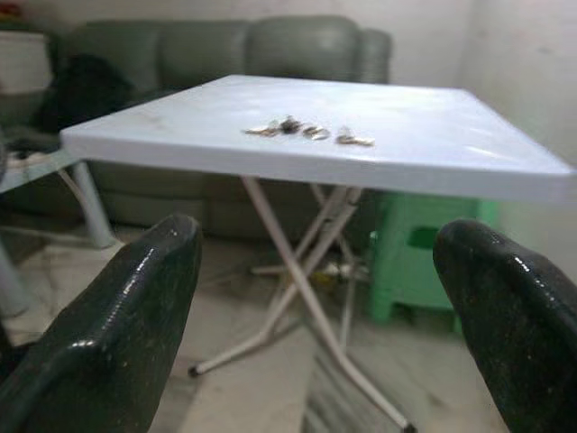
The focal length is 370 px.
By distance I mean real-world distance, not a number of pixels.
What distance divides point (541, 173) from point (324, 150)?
0.273 metres

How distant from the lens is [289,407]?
3.010 feet

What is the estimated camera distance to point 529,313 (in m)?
0.066

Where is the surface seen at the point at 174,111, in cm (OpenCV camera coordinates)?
(-22.9, -20.0, 74.1)

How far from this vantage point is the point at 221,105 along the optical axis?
2.587 ft

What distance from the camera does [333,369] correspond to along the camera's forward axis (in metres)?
1.017

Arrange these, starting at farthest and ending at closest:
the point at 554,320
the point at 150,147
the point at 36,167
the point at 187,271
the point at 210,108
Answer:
the point at 36,167 → the point at 210,108 → the point at 150,147 → the point at 187,271 → the point at 554,320

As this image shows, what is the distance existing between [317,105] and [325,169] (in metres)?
0.356

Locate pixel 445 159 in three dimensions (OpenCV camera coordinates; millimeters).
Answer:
(213, -70, 495)

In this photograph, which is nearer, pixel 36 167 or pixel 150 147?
pixel 150 147

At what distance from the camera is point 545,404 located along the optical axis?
64mm

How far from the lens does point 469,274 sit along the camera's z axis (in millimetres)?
85

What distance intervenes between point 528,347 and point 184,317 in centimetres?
7.3

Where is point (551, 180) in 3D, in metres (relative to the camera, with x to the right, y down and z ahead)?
(0.322, -0.037, 0.449)

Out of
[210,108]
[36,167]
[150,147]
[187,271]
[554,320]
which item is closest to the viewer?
[554,320]

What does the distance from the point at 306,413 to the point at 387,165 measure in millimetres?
705

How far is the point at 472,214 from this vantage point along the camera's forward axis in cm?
97.8

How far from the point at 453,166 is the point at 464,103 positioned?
47.0 centimetres

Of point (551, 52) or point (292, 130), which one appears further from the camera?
point (551, 52)

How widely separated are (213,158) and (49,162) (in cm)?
103.6

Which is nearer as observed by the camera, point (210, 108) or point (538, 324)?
point (538, 324)

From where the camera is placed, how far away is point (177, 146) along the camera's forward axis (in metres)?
0.552

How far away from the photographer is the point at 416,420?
890mm
